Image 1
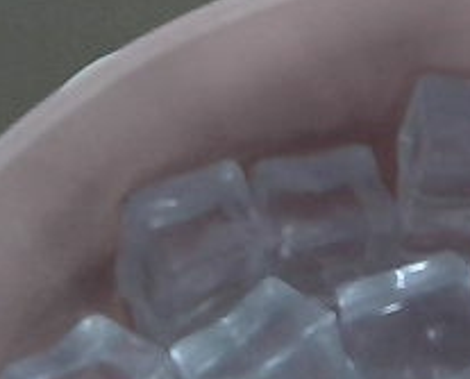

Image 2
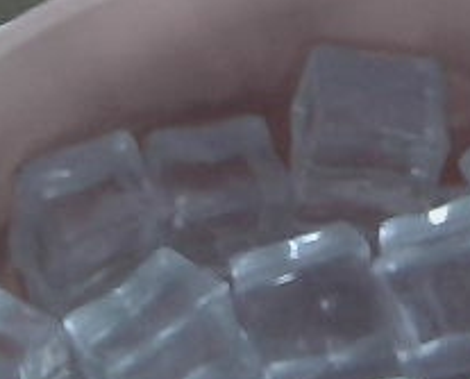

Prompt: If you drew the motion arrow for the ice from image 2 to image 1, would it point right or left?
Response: right

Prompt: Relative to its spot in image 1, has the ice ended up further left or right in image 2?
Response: left

